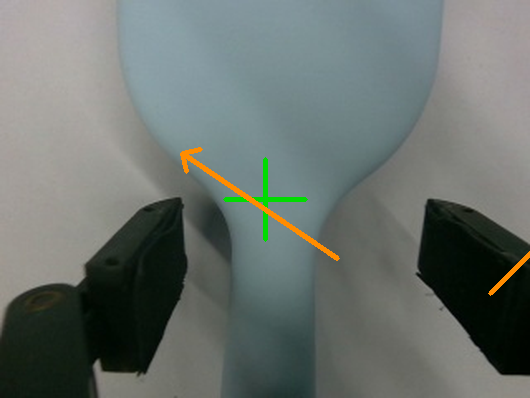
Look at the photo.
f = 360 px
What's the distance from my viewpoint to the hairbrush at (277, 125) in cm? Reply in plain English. Maybe 7.6 cm.
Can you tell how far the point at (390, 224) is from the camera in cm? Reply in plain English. Approximately 11.4 cm.
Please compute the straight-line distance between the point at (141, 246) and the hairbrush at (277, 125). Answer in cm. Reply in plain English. They're about 3.6 cm apart.
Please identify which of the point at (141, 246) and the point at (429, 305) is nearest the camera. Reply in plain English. The point at (141, 246) is closer.
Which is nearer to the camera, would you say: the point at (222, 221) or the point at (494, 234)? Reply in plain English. The point at (494, 234), it seems.
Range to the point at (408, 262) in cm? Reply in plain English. Maybe 11.5 cm.
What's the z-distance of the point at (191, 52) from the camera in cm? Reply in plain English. Its depth is about 6.8 cm.
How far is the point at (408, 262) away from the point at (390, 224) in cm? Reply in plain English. Approximately 1.4 cm.
